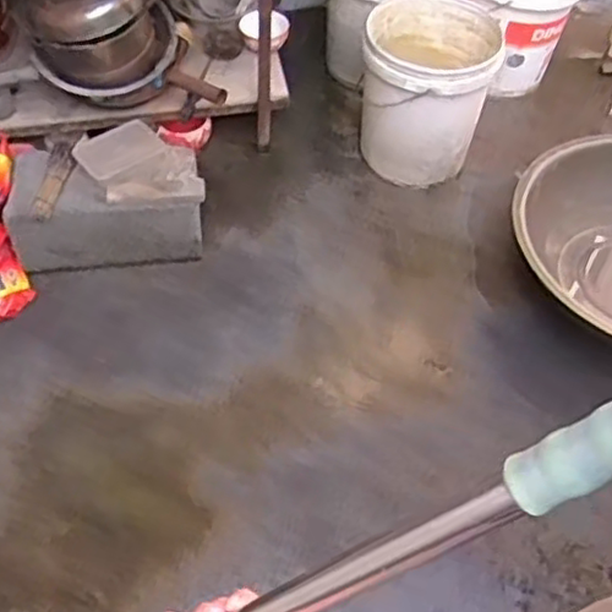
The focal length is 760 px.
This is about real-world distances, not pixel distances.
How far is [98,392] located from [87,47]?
0.692 m

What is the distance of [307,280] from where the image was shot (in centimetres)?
164.8

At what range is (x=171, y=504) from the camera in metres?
1.373

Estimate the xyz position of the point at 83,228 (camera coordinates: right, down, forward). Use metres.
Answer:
(-0.453, -0.160, 1.549)

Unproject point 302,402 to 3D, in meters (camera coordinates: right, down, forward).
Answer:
(-0.006, 0.182, 1.491)

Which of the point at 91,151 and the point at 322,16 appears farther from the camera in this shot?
the point at 322,16

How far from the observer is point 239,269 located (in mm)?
1664

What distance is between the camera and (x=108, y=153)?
1.530m

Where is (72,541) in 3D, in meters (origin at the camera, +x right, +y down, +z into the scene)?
(-0.392, 0.393, 1.325)

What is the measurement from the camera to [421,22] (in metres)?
1.801

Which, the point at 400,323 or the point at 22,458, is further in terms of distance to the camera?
the point at 400,323

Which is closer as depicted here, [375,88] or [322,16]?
[375,88]

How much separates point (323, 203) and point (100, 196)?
20.46 inches

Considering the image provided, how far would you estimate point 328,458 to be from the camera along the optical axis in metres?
1.413

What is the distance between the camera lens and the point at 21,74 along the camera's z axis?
1.614 m

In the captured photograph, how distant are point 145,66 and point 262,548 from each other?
1.014 meters

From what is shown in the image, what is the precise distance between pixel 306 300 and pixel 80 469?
546 millimetres

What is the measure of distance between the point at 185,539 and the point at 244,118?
0.977m

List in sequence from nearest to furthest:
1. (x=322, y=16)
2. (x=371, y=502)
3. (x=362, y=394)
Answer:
(x=371, y=502), (x=362, y=394), (x=322, y=16)

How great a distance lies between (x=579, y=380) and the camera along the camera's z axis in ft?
5.146

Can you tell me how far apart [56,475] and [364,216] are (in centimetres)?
88.2

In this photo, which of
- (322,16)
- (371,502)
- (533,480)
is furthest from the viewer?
(322,16)

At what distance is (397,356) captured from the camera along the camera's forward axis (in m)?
1.558
